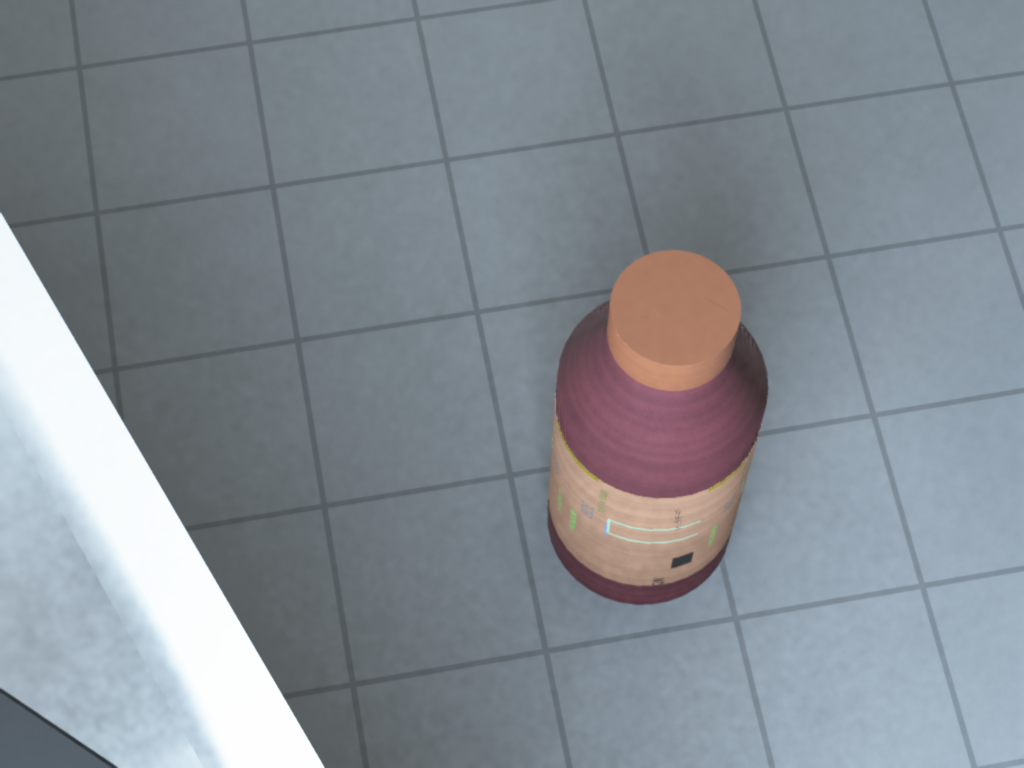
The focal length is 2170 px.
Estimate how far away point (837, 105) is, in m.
0.670
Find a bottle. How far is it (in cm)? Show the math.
Position in the image: (654, 431)
Edge pixels: (555, 401), (753, 452)
Size in the image = sqrt((753 - 555)^2 + (452 - 401)^2) = 204 px
Physical size: about 5.0 cm
Depth = focal length * physical size / size in the image = 2170 * 5.0 / 204 = 53.2 cm
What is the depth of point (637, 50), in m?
0.678
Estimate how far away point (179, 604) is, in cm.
41.5
